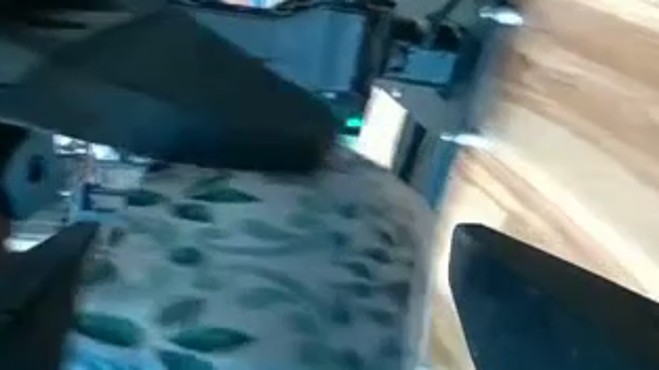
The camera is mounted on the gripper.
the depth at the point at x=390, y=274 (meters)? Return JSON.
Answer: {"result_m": 0.082}
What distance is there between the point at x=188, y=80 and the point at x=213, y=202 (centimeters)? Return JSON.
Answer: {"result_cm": 1.8}
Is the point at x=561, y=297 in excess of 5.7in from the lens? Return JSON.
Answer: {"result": false}
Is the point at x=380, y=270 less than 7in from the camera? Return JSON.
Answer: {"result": true}
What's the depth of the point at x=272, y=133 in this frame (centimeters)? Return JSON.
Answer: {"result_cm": 8.6}
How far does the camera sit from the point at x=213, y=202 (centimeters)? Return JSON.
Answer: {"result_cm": 8.1}
